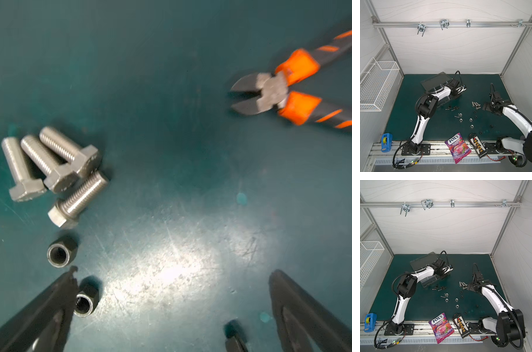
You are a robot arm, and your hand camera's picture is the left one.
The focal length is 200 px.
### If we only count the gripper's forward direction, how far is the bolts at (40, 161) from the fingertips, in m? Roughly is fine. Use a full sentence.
The forward offset of the bolts at (40, 161) from the gripper's fingertips along the approach axis is 0.09m.

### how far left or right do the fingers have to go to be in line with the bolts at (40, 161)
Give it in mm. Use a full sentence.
Taken left-right from the claw, the bolts at (40, 161) is located 108mm left.

